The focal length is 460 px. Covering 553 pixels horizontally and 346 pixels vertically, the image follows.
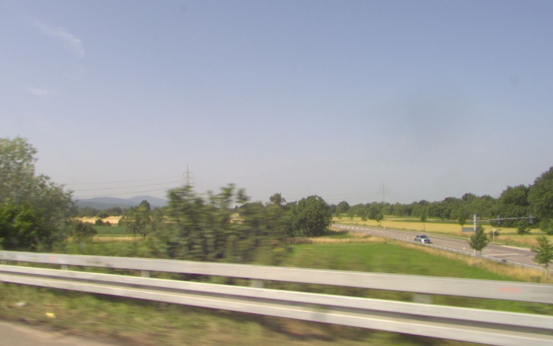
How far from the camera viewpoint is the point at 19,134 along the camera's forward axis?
1850cm

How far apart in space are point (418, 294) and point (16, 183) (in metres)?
17.6

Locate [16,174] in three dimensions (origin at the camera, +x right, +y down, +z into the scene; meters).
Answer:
(-10.34, 0.04, 17.18)

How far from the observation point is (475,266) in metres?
57.7

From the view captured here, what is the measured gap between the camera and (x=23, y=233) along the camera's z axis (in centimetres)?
1546

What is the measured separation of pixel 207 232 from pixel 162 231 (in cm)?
290

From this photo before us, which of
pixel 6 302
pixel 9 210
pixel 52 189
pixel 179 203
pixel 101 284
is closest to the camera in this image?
pixel 101 284

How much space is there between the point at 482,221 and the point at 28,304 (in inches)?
2363

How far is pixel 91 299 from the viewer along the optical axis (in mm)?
7030

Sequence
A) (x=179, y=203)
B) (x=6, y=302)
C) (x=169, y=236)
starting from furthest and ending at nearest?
(x=169, y=236) > (x=179, y=203) > (x=6, y=302)

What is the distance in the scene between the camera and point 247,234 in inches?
382

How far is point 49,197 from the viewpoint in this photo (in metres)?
21.2

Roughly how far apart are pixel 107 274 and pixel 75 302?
75 cm

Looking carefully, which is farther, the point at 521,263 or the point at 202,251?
the point at 521,263

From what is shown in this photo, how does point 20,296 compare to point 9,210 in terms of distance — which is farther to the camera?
point 9,210

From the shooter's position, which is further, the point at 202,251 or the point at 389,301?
the point at 202,251

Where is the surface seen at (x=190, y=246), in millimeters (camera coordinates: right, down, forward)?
(-1824, 1492, 9454)

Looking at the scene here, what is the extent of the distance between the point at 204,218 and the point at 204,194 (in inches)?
18.8

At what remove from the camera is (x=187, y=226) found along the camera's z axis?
9267 mm

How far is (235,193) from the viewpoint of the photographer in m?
10.4

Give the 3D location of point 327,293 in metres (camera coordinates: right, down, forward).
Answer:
(0.86, 2.00, 7.88)

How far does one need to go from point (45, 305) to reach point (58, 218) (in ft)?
53.3

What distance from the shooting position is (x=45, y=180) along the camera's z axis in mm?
22056
